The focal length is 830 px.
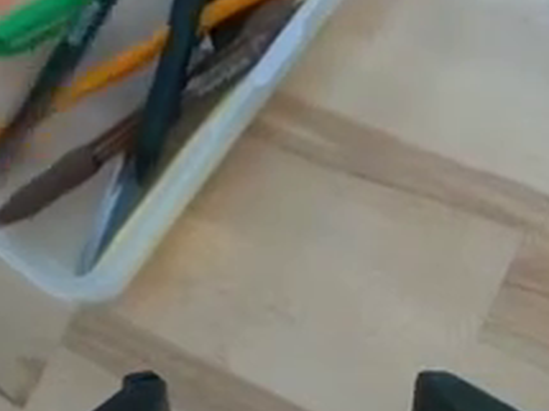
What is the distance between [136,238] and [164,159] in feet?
0.12

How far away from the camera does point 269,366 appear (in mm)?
277

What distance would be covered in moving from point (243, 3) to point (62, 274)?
11.9 centimetres

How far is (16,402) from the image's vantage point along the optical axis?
0.28m

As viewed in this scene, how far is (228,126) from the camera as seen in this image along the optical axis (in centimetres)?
28.4

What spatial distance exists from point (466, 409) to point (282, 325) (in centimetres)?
19.3

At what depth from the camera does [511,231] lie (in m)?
0.29

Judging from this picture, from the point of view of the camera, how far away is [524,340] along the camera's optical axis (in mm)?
270

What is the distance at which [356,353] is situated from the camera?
0.28 m

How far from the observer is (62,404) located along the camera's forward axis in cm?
28.1

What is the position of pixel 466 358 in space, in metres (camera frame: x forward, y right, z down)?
(0.270, 0.062, 0.050)

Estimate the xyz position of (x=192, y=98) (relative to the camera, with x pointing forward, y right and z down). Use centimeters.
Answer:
(30.4, -3.0, -3.8)

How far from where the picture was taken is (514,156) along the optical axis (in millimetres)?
296

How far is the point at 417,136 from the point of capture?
0.998 feet

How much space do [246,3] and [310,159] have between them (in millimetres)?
62

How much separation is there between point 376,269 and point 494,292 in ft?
0.13

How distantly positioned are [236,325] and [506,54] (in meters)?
0.14

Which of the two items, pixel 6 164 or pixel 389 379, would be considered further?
pixel 6 164

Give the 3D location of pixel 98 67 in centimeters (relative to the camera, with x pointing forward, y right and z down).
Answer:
(31.7, -6.7, -5.2)
